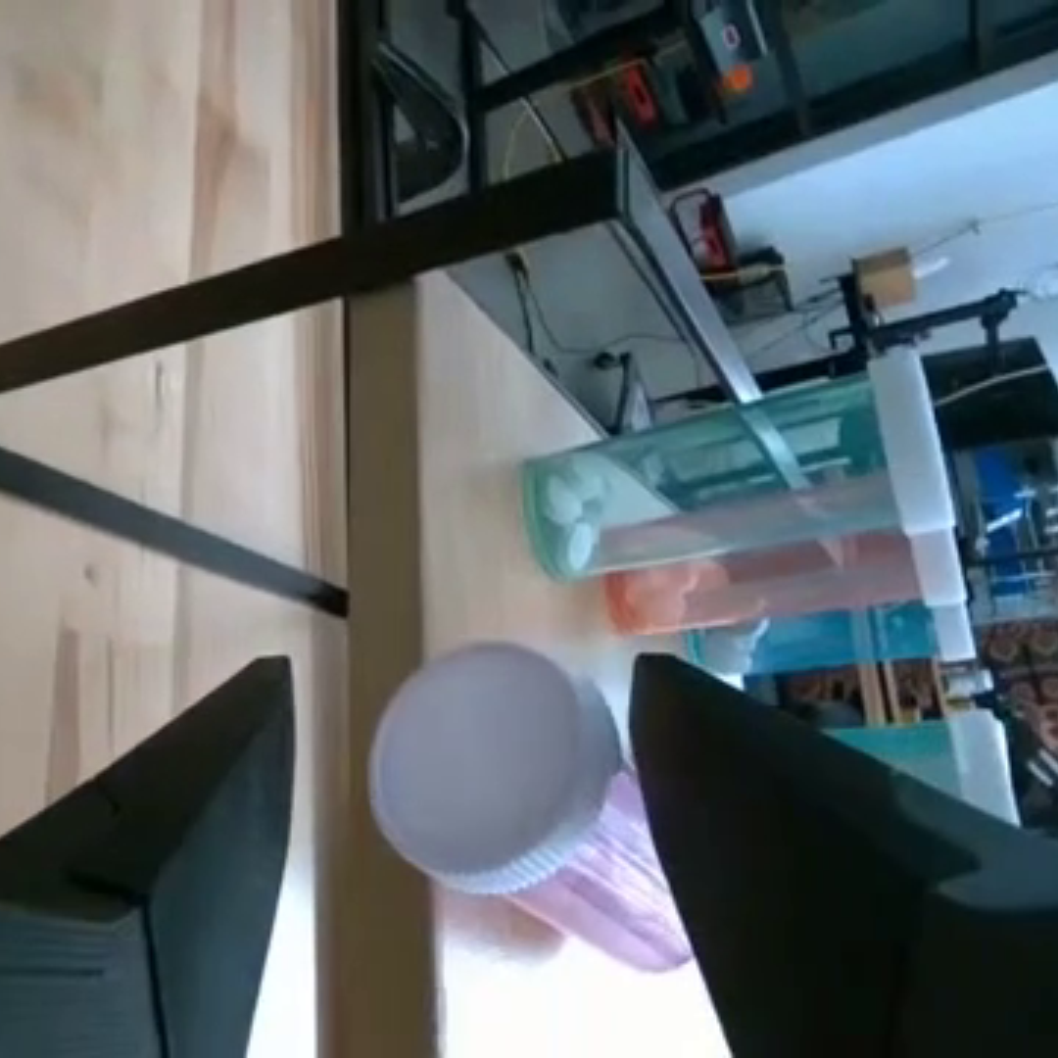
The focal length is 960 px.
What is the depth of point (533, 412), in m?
0.173
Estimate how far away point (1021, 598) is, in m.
3.951
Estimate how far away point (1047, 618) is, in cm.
384.3
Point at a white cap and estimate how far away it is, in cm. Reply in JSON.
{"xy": [498, 759], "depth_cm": 10.4}
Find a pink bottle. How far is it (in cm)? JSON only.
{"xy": [883, 568], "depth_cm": 16.6}
